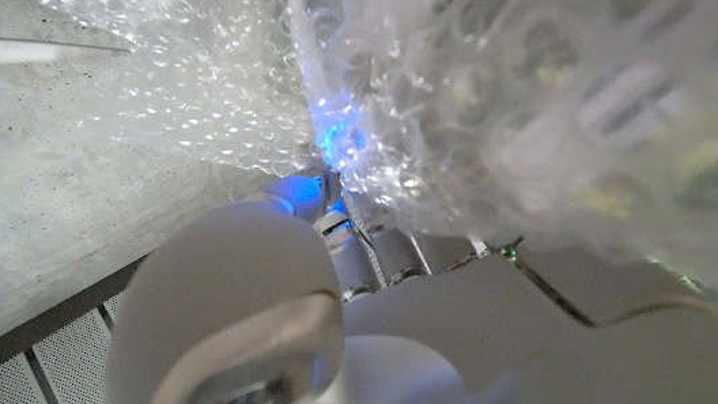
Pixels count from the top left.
### Find out if the spot at pixel column 166, row 155 is farther than 0.5 m from the camera
Return a boolean.
true

### Can you tell me whether the spot at pixel column 99, row 304 or the spot at pixel column 83, row 219 is closer to the camera?
spot at pixel column 83, row 219

### need distance the spot at pixel column 16, row 193 to the spot at pixel column 64, row 343
I need it in metres. Number only.
0.603

### what depth is the spot at pixel column 16, row 193 at
I need it in metres. Number only.
0.782

### distance from the spot at pixel column 83, row 219 to the spot at pixel column 166, row 155? I need it in metres. Number only.
0.292

### I'm trying to figure out if the spot at pixel column 63, row 191 or the spot at pixel column 64, row 343 is closer to the camera. Which?
spot at pixel column 63, row 191

### How much distance separates the camera from the spot at pixel column 154, row 178? I need it in metres. Number only.
1.039

